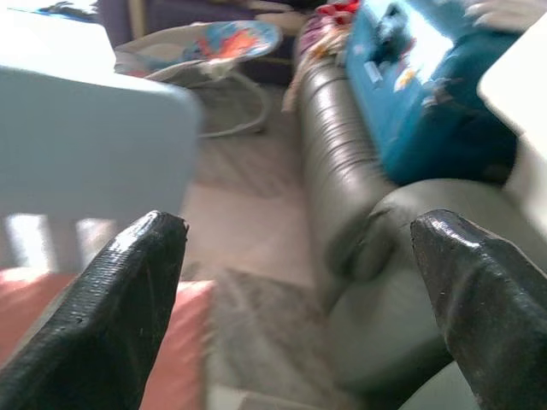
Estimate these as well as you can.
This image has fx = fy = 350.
Guess how far pixel (374, 52) is from the lens. (in meters) Leave out the unit.
0.799
does the camera sit more than 0.06 m from pixel (443, 301)
Yep.
How far apart, point to point, are pixel (443, 301) and pixel (73, 190)? (in meters) Leave out the unit.
0.488
How far apart are pixel (187, 107) and pixel (465, 313) in real space, point to point? (in meters) Leave out the unit.
0.401
distance from camera to pixel (384, 104)? (in meters) Leave out the unit.
0.712
Compared with pixel (187, 107), is pixel (465, 313) closer to the camera?
Yep.
